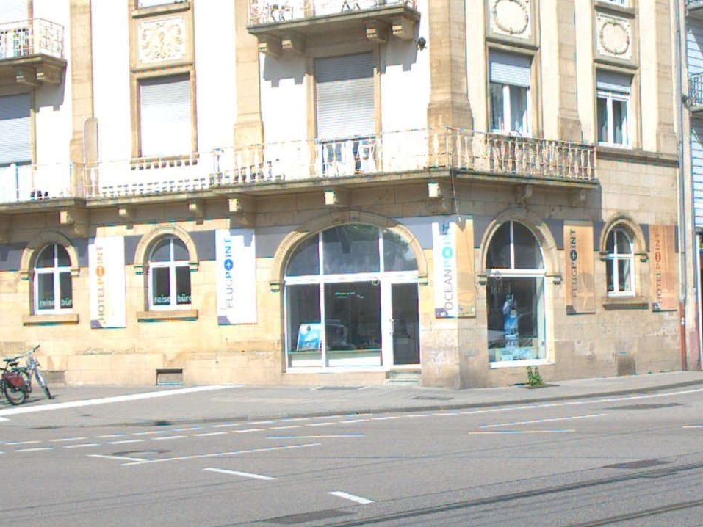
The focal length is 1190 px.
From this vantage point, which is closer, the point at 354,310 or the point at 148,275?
the point at 148,275

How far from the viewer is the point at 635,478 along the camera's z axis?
35.0 ft

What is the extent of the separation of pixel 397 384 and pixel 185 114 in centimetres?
875

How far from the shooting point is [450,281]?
2686cm

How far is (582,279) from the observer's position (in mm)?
29460

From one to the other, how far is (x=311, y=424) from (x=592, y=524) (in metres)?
12.1

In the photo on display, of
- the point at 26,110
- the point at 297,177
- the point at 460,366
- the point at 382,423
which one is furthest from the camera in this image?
the point at 26,110

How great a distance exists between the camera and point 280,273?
2892 centimetres

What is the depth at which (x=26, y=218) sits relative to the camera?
1278 inches

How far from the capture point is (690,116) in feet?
108

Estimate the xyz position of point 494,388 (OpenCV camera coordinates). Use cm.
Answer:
(327, 272, 2689)

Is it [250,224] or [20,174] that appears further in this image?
[20,174]

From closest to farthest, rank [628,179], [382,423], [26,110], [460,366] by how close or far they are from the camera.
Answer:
[382,423], [460,366], [628,179], [26,110]

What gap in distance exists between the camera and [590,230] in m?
29.7

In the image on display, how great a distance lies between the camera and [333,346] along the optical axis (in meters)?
33.1

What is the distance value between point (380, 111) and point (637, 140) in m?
7.71

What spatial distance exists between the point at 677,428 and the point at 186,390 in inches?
602

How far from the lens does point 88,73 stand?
1248 inches

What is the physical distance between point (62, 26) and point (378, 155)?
10.4 m

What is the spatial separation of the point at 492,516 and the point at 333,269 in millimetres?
19744

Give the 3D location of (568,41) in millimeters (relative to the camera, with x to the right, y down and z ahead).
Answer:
(5450, -5325, 29590)

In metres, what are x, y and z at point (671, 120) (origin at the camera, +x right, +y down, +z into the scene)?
(8.78, -3.76, 32.08)

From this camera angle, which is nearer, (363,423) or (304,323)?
(363,423)
